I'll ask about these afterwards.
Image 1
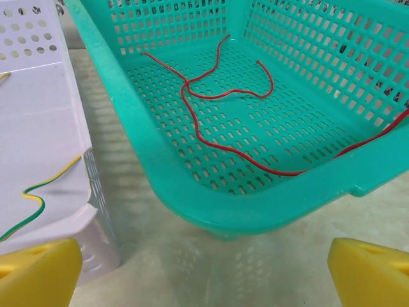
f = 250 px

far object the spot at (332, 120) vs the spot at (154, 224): The spot at (332, 120)
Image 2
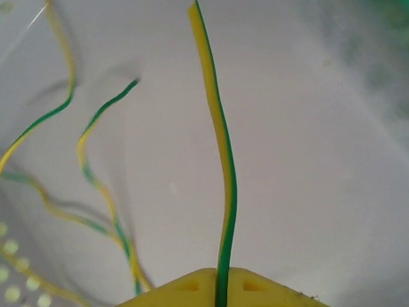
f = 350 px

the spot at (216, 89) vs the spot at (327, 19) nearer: The spot at (327, 19)
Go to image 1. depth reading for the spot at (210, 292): 158 millimetres
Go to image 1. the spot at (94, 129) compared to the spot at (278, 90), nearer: The spot at (94, 129)
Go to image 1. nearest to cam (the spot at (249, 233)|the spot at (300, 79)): The spot at (249, 233)
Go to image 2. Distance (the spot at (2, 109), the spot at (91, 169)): 88 millimetres
